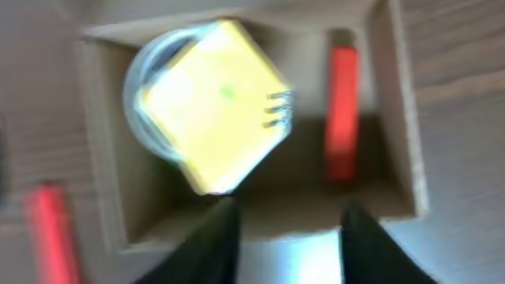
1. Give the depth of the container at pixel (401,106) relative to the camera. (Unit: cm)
~21.4 cm
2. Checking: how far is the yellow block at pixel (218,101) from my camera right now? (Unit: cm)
~21.2 cm
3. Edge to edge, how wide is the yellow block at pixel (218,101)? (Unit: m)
~0.082 m
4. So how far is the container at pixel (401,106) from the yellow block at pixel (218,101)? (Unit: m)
~0.115 m
